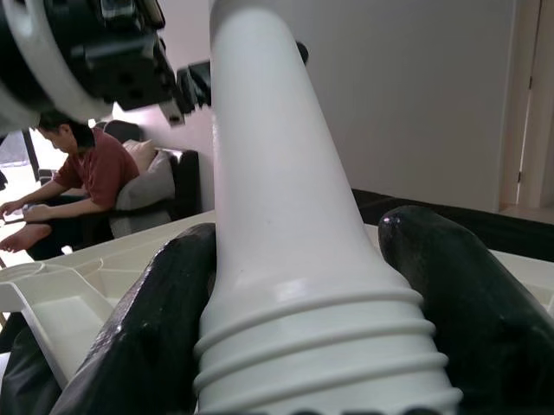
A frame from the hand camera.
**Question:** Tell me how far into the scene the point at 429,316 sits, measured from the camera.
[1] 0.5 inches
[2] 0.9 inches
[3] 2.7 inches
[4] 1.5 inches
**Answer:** [3]

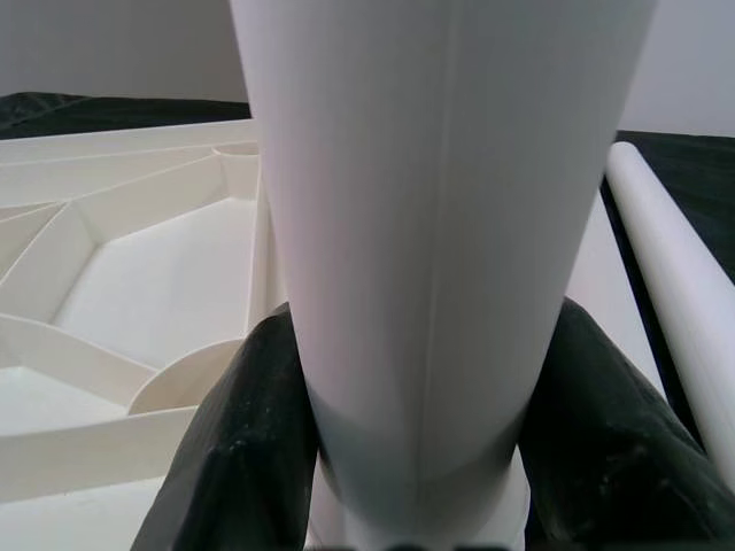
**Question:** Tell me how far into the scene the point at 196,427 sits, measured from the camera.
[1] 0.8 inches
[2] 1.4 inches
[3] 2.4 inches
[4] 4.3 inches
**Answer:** [3]

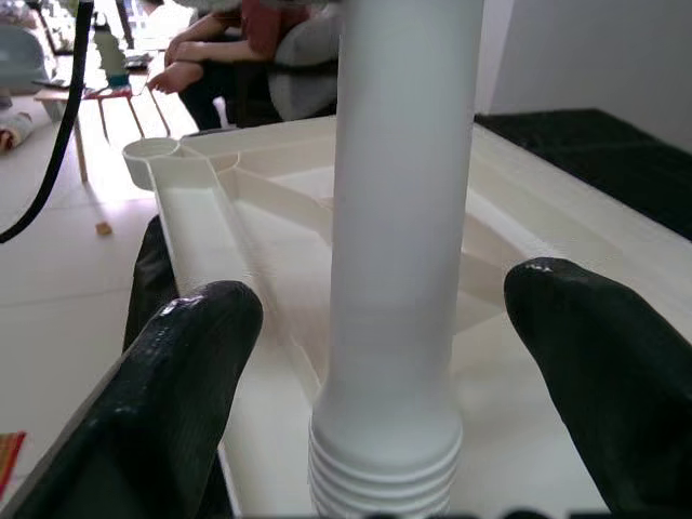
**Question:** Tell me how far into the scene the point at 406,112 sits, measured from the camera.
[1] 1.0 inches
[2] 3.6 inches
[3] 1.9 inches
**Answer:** [2]

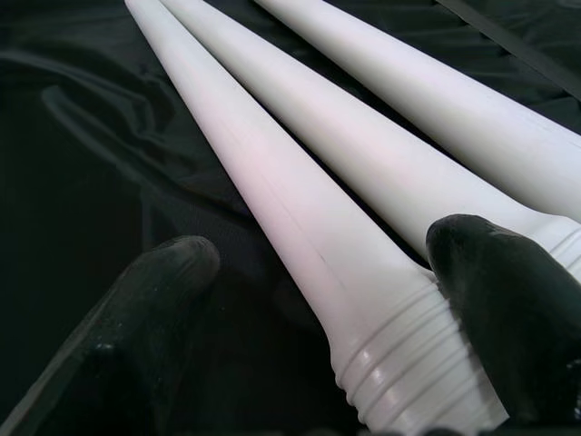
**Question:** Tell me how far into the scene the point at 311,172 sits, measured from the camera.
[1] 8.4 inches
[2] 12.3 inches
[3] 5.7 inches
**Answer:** [3]

